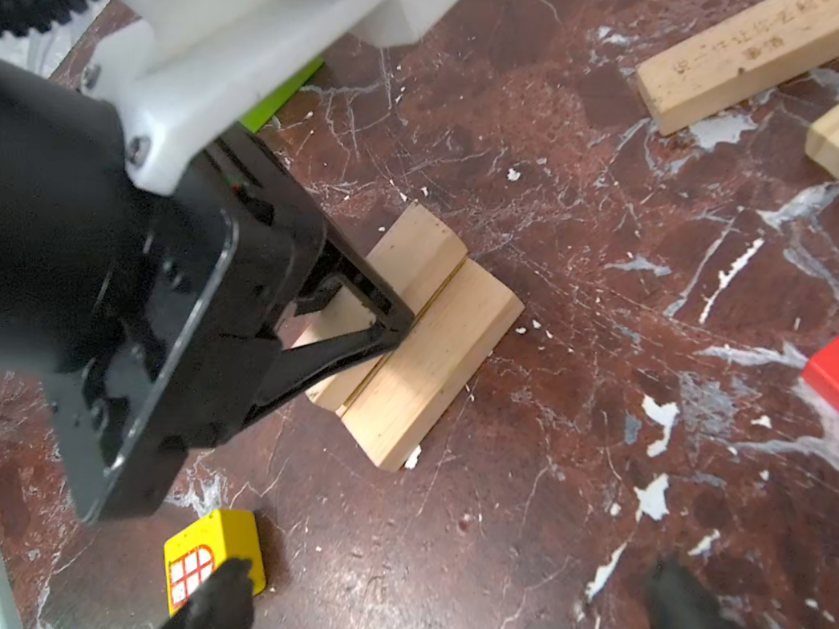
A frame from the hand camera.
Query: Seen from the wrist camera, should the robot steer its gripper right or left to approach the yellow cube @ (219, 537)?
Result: left
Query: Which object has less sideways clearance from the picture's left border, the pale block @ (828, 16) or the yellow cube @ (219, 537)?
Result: the yellow cube
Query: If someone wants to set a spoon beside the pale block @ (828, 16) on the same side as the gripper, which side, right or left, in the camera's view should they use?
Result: left
